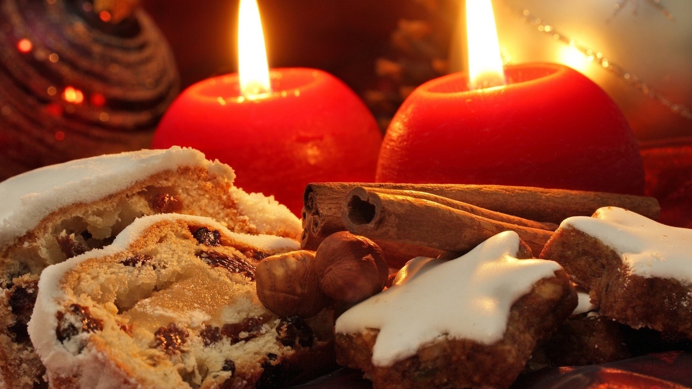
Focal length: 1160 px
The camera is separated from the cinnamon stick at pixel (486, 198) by 25.1 centimetres.
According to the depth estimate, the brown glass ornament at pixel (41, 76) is 39.9 centimetres from the camera.
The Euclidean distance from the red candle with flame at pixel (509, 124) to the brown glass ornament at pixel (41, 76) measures 19.6 centimetres.
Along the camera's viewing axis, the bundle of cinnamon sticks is 23.2 centimetres out.
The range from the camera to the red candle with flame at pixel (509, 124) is 25.8 centimetres.
